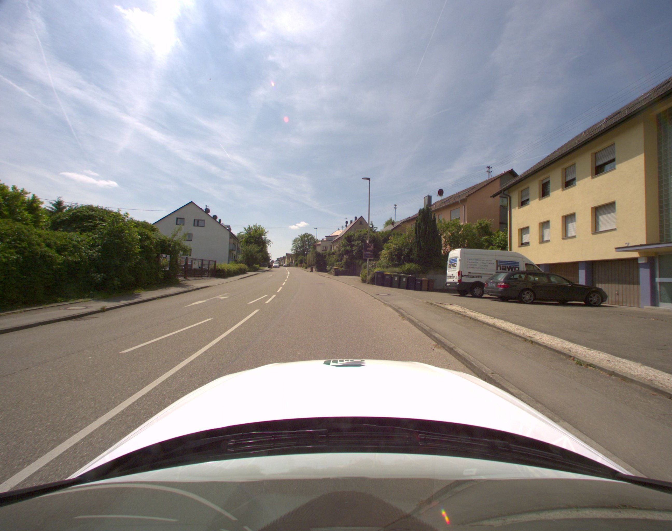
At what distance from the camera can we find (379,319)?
7268 millimetres

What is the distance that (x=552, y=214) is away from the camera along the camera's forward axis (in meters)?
15.1

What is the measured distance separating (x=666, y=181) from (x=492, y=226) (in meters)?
11.7

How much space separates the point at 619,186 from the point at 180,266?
82.4 feet

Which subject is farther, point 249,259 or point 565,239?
point 249,259

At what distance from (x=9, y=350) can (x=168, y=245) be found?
13400 millimetres

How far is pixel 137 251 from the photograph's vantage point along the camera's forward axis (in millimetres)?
13173

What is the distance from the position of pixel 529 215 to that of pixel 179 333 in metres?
20.6

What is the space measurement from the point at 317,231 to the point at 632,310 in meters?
44.3

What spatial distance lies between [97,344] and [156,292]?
388 inches

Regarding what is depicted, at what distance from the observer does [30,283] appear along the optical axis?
8.97 m

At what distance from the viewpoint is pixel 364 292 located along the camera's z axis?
14528 mm

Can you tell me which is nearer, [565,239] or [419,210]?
[565,239]

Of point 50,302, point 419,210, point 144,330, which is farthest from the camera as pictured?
point 419,210

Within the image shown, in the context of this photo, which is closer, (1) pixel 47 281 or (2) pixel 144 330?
(2) pixel 144 330

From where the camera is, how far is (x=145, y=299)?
11.7m

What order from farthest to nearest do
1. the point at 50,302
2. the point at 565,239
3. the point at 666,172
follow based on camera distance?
1. the point at 565,239
2. the point at 666,172
3. the point at 50,302

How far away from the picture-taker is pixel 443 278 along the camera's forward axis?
19172 mm

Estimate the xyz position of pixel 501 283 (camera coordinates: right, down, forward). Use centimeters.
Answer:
(732, 89, 1145)

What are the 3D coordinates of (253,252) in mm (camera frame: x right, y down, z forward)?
(-15087, -1950, 43654)

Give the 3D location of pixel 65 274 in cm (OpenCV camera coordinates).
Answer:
(-1126, 41, 1029)

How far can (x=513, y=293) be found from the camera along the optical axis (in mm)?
11203

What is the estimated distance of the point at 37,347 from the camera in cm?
524
